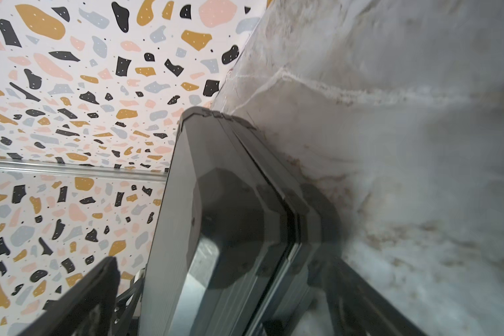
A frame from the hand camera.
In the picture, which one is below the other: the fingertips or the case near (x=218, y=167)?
the fingertips
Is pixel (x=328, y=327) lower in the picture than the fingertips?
yes
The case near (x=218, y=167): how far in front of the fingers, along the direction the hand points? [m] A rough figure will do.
around 0.07 metres
